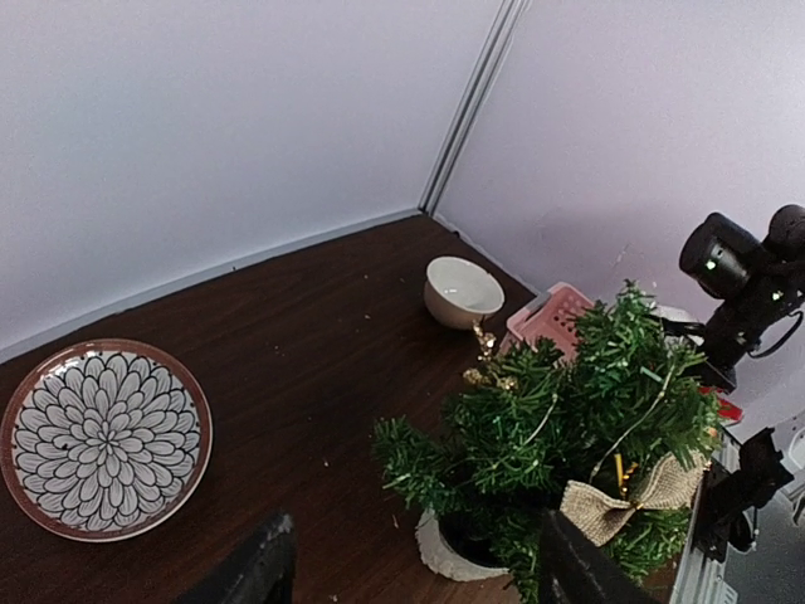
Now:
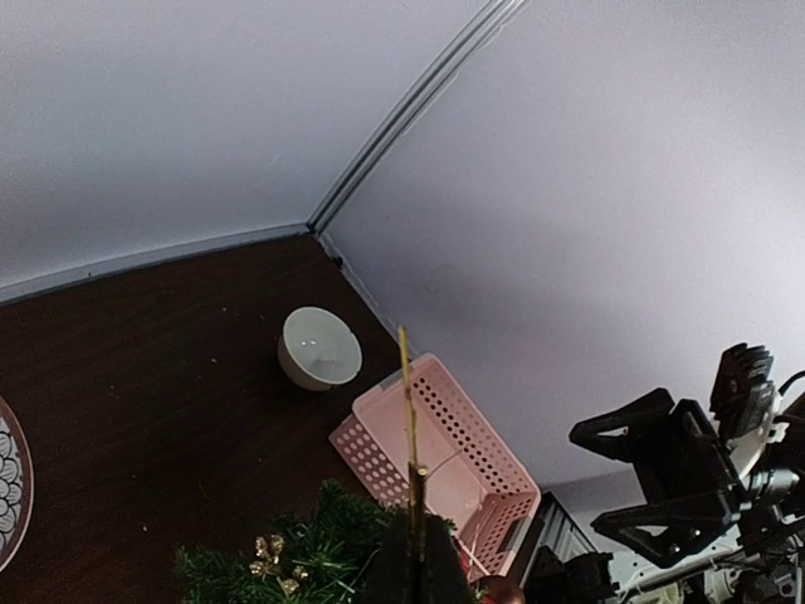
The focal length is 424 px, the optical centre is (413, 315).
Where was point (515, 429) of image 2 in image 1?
hidden
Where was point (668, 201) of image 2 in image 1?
[726, 89]
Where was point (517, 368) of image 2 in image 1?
[644, 285]
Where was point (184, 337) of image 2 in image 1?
[335, 302]
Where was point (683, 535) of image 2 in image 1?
moved
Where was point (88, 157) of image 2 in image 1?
[223, 154]
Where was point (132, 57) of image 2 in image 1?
[248, 60]
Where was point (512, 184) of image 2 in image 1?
[590, 117]
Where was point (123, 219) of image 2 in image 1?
[258, 213]
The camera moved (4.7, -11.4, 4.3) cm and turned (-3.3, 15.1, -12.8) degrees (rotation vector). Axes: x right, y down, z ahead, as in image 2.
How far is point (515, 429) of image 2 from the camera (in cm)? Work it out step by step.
Same point in image 1: hidden, so can't triangulate
Depth ≈ 75.3 cm
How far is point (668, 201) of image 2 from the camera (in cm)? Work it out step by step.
Same point in image 1: (726, 89)
Lens distortion: too large to triangulate
Depth ≈ 53.5 cm
